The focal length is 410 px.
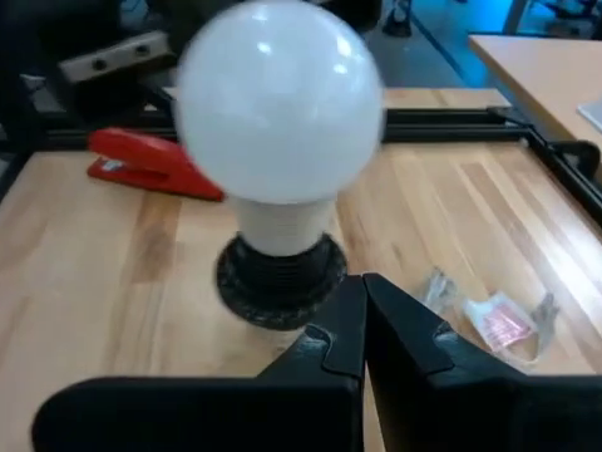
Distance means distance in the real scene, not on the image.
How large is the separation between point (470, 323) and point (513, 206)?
20.9cm

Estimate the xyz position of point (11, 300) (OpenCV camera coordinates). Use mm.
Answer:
(-266, 69, 400)

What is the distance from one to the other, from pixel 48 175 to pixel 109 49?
40.8 centimetres

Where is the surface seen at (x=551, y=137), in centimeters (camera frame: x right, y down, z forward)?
(39.0, -13.8, 60.2)

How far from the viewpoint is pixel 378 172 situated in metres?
0.56

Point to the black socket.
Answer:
(280, 273)

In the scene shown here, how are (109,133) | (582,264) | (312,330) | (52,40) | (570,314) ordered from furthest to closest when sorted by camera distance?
(109,133), (582,264), (570,314), (52,40), (312,330)

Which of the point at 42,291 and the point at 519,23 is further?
the point at 519,23

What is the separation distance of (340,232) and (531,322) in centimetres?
22.0

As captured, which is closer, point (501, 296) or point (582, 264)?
point (501, 296)

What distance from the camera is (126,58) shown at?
0.653 ft

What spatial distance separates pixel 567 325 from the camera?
1.266 feet

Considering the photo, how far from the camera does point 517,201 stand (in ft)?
1.71

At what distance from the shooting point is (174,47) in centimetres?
19.5

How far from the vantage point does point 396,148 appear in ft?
1.98

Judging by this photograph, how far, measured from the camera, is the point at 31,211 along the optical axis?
19.18 inches

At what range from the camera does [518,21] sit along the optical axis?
3.00 m

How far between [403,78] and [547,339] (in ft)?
7.94
